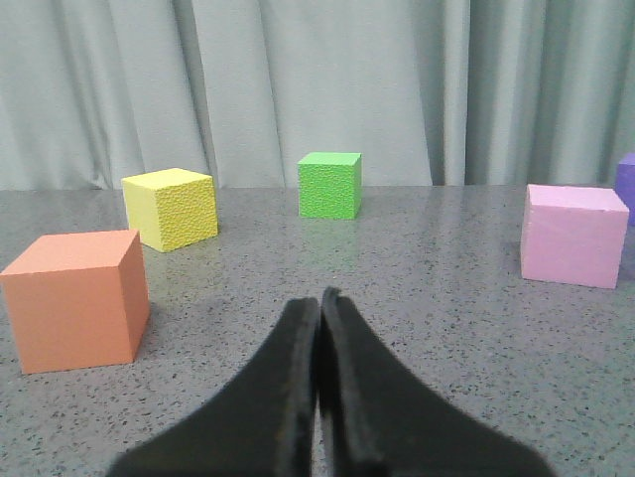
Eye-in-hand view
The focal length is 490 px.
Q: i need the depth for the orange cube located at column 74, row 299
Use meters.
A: I'd estimate 0.268m.
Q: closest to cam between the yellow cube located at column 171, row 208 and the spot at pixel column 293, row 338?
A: Closer: the spot at pixel column 293, row 338
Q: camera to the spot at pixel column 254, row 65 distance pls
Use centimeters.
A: Its depth is about 59.4cm.
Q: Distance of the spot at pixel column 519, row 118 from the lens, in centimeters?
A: Approximately 63.7cm.
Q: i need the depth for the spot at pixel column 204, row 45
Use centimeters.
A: 57.9cm.
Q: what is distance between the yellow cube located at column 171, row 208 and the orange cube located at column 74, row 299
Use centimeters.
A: They're about 17.9cm apart.
